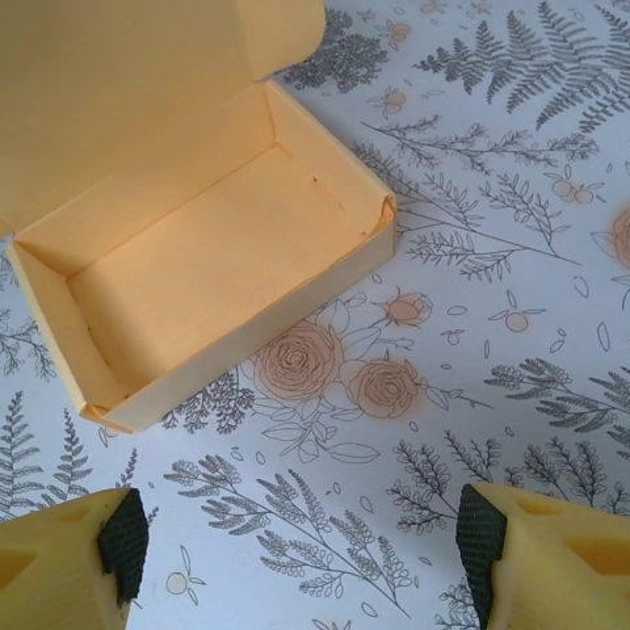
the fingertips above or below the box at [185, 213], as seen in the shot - Below
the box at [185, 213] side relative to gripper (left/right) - Left
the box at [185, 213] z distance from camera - 27.7 centimeters
